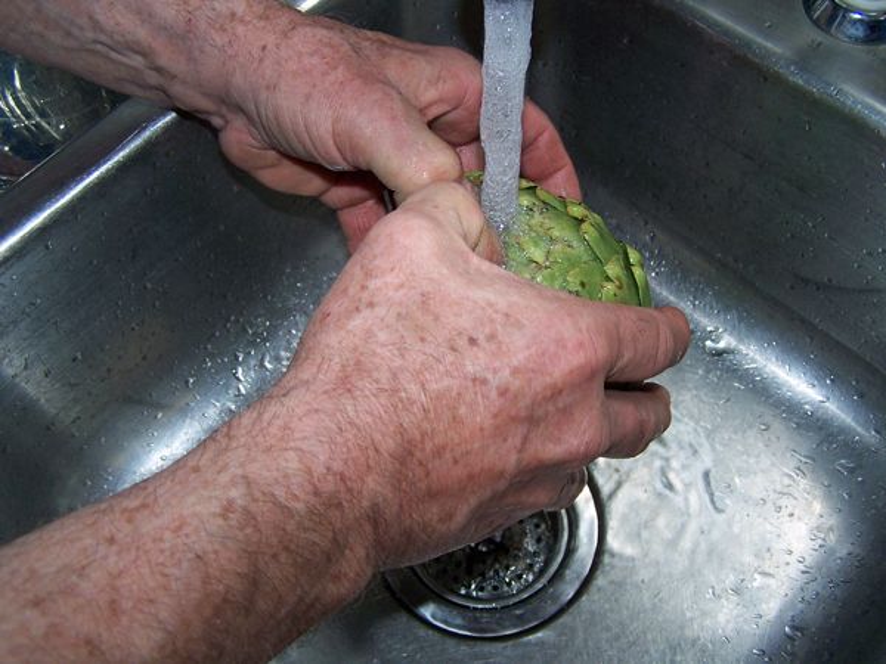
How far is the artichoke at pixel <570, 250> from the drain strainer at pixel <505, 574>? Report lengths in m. 0.202 m
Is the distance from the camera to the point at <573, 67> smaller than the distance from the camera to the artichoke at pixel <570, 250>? No
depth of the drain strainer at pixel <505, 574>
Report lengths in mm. 755 mm
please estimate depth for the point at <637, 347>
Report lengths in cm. 57.3 cm
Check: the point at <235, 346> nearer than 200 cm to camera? Yes
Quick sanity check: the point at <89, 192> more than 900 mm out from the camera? No
